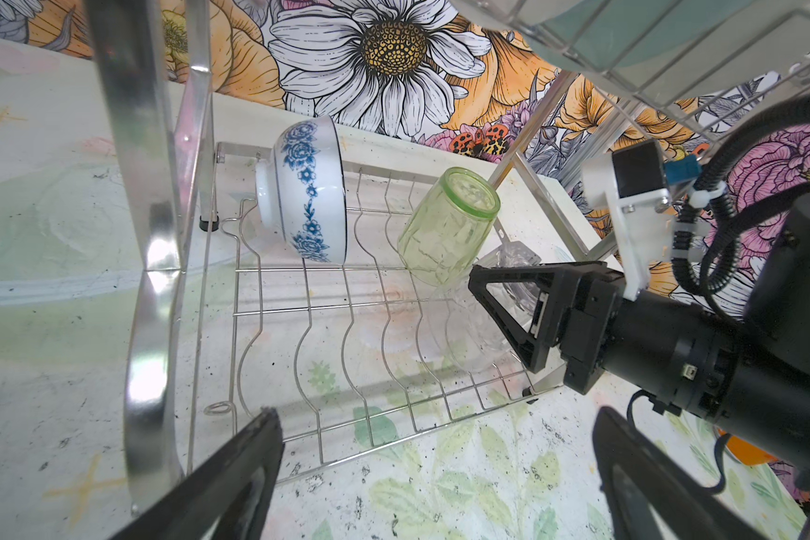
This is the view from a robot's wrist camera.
Tell me the name of whichever is closer to the gripper's fingertips, the green tumbler seen at 449,226 or the dish rack seen at 170,167. dish rack
Based on this camera view, which vertical direction (down or up) increases the gripper's clearance from the blue-and-white bowl seen at 298,179? down
Which way along the image's horizontal axis does the blue-and-white bowl seen at 298,179 need to go to meet the green tumbler seen at 449,226? Reply with left or right. right
Is the blue-and-white bowl seen at 298,179 supposed to come closer to the camera or go farther from the camera to get to the dish rack seen at 170,167? closer
